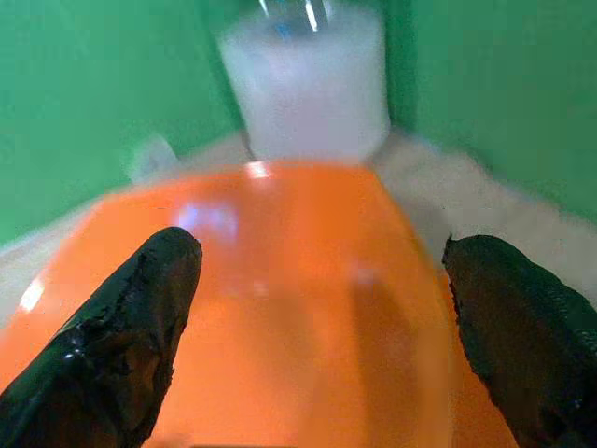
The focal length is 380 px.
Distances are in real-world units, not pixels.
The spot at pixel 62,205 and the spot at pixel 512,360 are 337 mm apart.
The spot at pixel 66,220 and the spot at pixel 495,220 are 326 mm apart.
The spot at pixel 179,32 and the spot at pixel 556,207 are 274 mm apart.
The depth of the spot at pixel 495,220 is 231 mm.
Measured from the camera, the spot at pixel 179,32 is 275 mm away.
